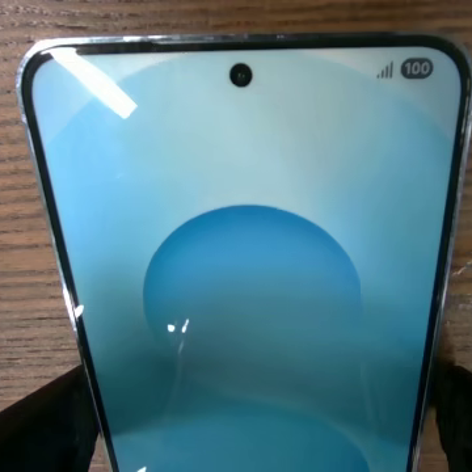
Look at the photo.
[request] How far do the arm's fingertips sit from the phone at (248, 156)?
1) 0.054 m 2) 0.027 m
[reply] 1)
